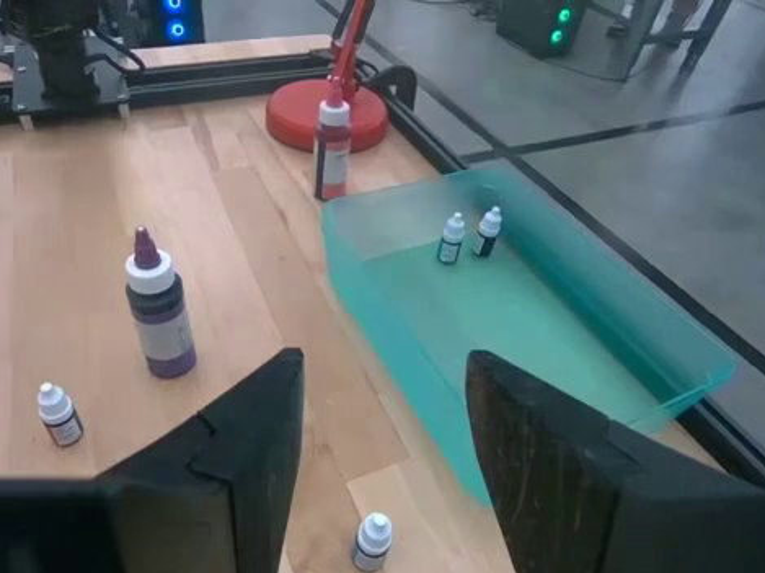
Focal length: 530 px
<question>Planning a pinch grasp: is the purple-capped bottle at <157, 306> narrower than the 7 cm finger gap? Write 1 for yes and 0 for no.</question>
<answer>1</answer>
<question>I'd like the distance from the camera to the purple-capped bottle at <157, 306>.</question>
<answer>Looks like 32.7 cm.</answer>
